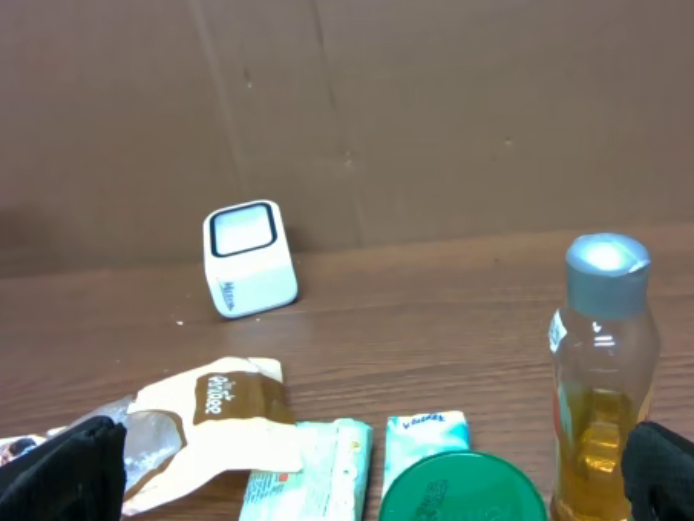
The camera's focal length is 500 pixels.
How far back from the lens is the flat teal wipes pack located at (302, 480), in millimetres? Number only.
290

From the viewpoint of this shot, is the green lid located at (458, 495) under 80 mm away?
nope

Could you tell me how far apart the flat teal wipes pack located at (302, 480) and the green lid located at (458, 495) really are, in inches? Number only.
4.9

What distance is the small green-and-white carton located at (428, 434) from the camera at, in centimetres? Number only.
29.9

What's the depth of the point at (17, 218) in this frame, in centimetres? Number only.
79.0

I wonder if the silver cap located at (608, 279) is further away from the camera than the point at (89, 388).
nope

